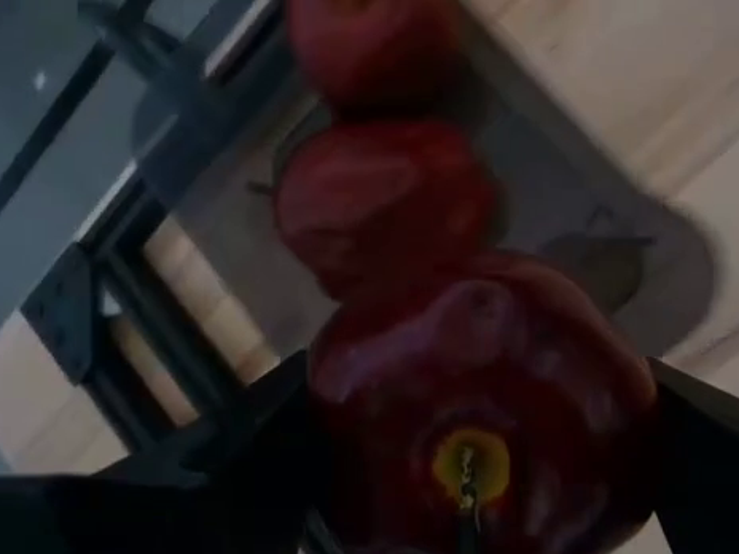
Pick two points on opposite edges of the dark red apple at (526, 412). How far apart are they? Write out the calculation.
Physical size ~ 5.2 cm
Opposite edges: (319, 412), (655, 412)
Apparent size = 655 - 319 = 336 px
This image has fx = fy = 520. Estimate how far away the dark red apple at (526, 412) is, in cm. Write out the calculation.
Distance = focal length * physical size / apparent size = 520 * 5.2 / 336 = 8.0 cm
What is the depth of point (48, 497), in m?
0.036
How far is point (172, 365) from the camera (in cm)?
27.9
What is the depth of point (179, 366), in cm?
27.9
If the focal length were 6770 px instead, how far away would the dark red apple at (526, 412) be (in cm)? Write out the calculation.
Distance = focal length * physical size / apparent size = 6770 * 5.2 / 336 = 104.8 cm
